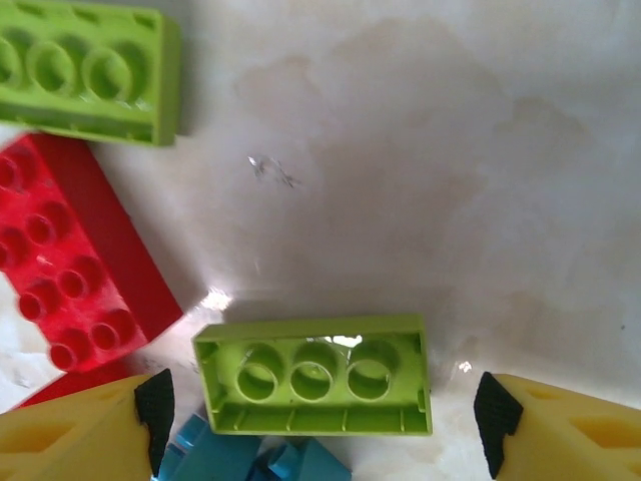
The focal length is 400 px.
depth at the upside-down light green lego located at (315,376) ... 11.4 centimetres
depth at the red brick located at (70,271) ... 10.3 centimetres
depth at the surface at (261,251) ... 11.6 centimetres
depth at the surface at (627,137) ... 9.3 centimetres
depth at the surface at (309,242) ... 11.3 centimetres
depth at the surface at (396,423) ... 11.0 centimetres
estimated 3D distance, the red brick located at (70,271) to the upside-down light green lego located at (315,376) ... 7.3 centimetres
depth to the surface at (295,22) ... 10.0 centimetres
